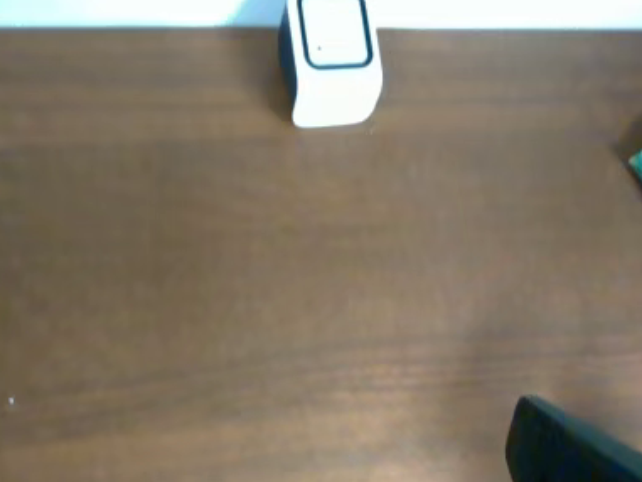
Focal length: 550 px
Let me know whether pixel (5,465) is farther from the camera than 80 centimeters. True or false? False.
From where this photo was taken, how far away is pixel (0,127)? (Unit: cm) Around 49.7 centimeters.
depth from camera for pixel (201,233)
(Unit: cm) Around 51.1 centimeters.
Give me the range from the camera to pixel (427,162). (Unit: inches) Around 24.2 inches.
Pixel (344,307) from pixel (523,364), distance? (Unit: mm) Around 179 millimeters.
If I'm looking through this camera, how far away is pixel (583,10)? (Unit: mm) Around 732 millimeters.
